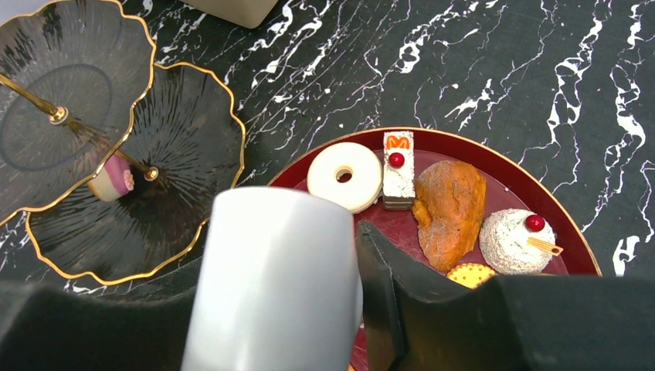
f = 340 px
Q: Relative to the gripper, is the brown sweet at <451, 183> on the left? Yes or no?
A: no
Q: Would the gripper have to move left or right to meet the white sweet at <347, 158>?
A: Should be right.
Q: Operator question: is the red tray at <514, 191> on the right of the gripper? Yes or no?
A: yes
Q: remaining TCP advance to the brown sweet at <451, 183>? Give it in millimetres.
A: The brown sweet at <451, 183>: 103 millimetres.
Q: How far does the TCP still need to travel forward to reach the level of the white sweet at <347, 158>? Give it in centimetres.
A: Something like 14 centimetres.
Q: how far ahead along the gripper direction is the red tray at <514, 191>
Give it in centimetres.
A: 10 centimetres more.
